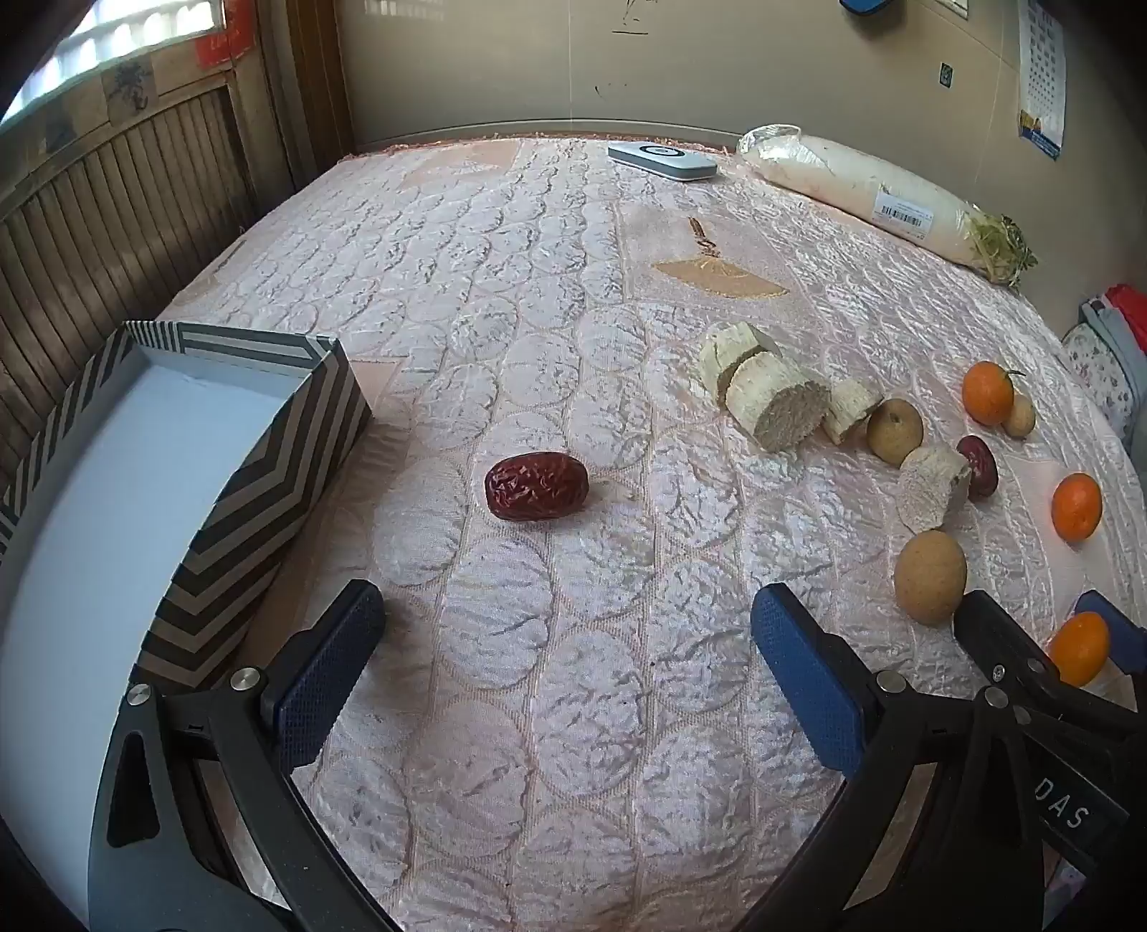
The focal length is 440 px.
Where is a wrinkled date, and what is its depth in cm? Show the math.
Position in the image: (536, 486)
Opposite edges: (485, 491), (589, 480)
Size in pixels = sqrt((589 - 485)^2 + (491 - 480)^2) = 105 px
Physical size: about 2.9 cm
Depth = focal length * physical size / size in pixels = 440 * 2.9 / 105 = 12.2 cm
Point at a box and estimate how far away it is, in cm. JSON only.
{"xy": [216, 459], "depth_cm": 14.0}
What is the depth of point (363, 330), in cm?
18.5
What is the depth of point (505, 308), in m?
0.19
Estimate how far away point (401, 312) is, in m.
0.19
